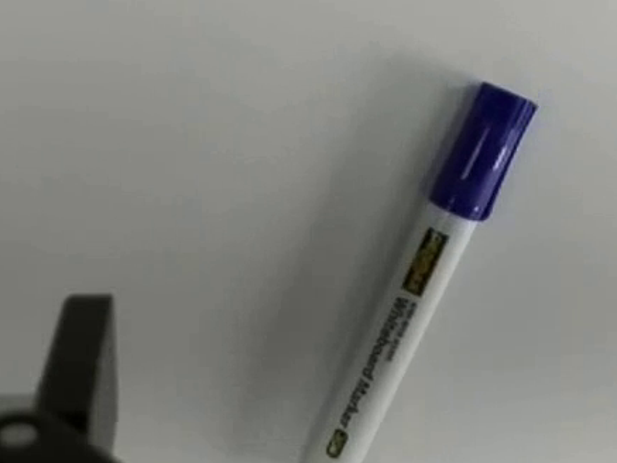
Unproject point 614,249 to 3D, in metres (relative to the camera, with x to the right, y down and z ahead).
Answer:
(0.095, 0.005, 0.335)

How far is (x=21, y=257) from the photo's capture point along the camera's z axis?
28.7 centimetres

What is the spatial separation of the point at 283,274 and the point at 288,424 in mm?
50

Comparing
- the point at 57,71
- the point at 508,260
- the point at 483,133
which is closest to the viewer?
the point at 57,71

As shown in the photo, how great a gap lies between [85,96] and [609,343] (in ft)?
0.607

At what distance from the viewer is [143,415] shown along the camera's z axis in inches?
12.28

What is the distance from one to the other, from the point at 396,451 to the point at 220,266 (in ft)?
0.285

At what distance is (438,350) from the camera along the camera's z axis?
33.0cm

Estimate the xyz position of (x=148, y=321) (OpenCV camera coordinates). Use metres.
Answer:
(-0.047, 0.026, 0.303)

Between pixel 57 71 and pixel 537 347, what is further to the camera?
pixel 537 347

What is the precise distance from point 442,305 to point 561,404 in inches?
2.25

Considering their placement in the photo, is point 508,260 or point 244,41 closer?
point 244,41

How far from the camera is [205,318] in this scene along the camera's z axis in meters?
0.307

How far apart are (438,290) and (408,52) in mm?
69

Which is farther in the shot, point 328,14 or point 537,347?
point 537,347

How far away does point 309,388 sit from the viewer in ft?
1.061

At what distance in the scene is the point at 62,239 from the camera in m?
0.289

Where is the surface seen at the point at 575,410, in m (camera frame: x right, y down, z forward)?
(0.086, 0.058, 0.350)

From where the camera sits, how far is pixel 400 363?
31.2cm

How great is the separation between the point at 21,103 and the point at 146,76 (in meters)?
0.035

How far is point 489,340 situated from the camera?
333mm

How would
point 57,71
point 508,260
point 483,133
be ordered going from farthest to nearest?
point 508,260 > point 483,133 > point 57,71

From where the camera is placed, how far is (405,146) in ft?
1.008
